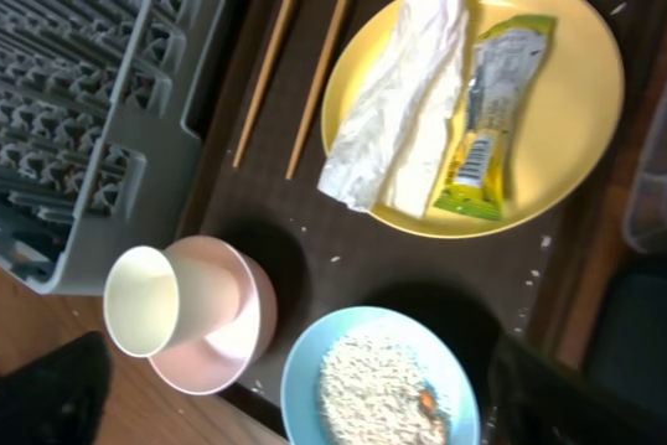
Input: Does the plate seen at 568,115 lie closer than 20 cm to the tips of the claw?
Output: no
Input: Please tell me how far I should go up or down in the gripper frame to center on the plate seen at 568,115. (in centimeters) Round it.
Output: 3 cm up
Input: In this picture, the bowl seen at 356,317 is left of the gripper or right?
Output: right
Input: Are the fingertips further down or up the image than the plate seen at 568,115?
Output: down
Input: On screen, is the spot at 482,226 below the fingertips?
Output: no
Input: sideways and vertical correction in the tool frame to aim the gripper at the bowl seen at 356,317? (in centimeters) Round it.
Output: 4 cm right and 10 cm down
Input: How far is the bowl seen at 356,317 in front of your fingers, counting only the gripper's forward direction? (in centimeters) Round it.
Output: 15 cm
